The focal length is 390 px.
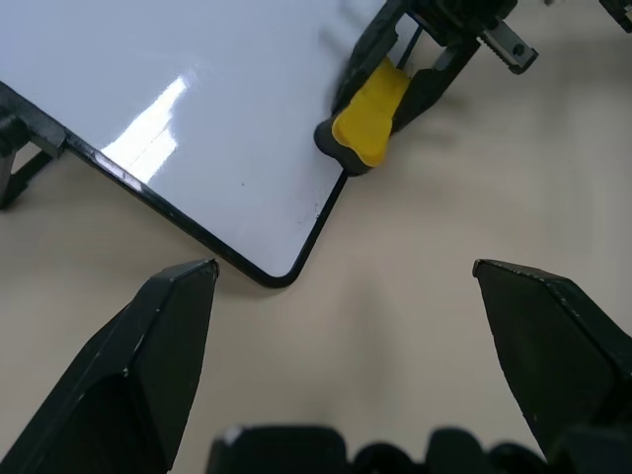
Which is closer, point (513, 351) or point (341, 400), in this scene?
point (513, 351)

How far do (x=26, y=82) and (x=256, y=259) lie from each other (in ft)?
0.327

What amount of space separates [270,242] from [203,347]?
0.080 meters

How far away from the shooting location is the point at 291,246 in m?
0.172

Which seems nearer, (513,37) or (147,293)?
(147,293)

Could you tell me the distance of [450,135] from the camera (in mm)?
213

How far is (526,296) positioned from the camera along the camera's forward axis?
0.262 ft

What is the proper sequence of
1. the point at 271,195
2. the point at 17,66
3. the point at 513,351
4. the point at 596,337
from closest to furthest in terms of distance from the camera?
1. the point at 596,337
2. the point at 513,351
3. the point at 17,66
4. the point at 271,195

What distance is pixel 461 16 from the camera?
185 mm

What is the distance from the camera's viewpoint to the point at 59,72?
13.3 centimetres

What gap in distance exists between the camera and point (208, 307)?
97 millimetres

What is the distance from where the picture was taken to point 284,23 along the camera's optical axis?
0.191 meters

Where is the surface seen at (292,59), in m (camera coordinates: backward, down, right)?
(-0.190, -0.088, -0.011)

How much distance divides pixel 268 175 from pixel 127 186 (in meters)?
0.058

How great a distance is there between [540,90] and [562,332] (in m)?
0.213

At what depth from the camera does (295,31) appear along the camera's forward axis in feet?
0.636

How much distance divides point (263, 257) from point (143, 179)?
0.181ft

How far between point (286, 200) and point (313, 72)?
0.071 meters

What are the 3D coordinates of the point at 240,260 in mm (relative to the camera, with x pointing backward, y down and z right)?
(-159, 9, -31)

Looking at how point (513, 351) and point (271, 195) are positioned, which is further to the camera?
point (271, 195)

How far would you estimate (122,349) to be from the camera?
0.061m

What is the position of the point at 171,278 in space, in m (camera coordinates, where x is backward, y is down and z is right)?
(-0.077, 0.008, -0.029)

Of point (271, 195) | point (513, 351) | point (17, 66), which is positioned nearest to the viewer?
point (513, 351)
